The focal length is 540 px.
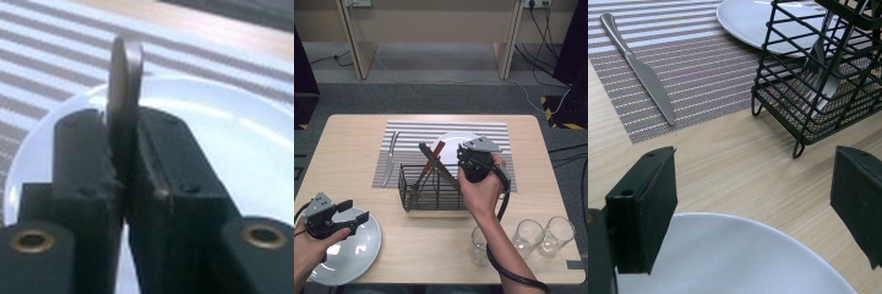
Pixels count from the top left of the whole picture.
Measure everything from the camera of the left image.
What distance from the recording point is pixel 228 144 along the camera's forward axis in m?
0.35

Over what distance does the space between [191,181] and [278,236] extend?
0.01 meters

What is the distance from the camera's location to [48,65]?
39.1 centimetres

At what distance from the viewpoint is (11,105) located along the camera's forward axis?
361 millimetres

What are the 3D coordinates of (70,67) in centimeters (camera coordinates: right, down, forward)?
(-5.7, -5.9, 39.3)

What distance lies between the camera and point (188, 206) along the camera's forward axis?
0.258 feet

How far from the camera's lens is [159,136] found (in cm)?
9.6

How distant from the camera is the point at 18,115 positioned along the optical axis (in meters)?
0.35

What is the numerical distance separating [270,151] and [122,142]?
26.4 cm

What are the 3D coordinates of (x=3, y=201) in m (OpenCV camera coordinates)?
(-0.079, 0.030, 0.291)

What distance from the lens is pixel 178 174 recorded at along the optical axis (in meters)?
0.09

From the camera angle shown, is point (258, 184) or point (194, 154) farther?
point (258, 184)

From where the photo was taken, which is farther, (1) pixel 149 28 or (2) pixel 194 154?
(1) pixel 149 28

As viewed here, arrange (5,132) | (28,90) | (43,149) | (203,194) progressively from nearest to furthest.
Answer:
(203,194) < (43,149) < (5,132) < (28,90)

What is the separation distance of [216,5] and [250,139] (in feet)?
4.50

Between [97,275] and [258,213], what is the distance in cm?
24.9

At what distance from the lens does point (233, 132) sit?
0.35m
